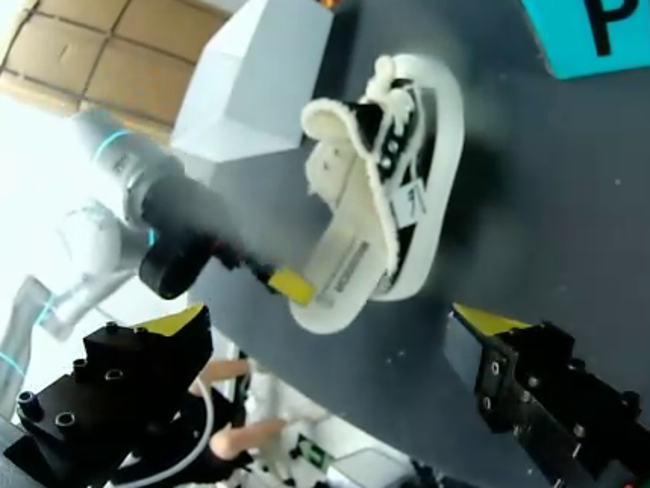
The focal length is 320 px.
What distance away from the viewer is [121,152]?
0.29 metres

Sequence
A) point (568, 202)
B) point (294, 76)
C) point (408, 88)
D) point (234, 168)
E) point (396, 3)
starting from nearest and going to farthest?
point (568, 202) → point (408, 88) → point (396, 3) → point (294, 76) → point (234, 168)

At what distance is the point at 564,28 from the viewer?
145mm

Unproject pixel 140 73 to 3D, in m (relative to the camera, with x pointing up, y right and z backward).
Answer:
(0.764, -0.881, -1.166)

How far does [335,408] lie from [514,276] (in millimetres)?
257

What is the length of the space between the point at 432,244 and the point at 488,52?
0.21 meters

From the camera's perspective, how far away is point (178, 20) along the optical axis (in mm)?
1213

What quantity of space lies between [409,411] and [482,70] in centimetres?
35.7

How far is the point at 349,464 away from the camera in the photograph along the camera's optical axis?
91.0 cm

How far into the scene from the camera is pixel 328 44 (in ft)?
1.63

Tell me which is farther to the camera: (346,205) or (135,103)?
(135,103)

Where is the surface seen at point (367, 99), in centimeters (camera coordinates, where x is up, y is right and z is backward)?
(13.5, 4.0, -27.9)

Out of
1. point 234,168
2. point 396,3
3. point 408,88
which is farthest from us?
point 234,168

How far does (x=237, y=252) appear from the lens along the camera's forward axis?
11.50 inches

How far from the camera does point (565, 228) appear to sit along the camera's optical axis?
0.20 meters

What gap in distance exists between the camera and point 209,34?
132.5cm

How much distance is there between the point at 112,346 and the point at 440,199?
277mm

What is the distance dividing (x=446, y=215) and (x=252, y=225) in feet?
1.26

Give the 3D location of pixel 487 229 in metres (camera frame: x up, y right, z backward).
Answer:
(0.009, 0.143, -0.258)

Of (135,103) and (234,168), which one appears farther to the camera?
(135,103)

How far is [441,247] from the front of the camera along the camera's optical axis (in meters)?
0.29

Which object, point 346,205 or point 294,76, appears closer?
point 346,205

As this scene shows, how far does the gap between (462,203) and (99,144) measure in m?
0.40
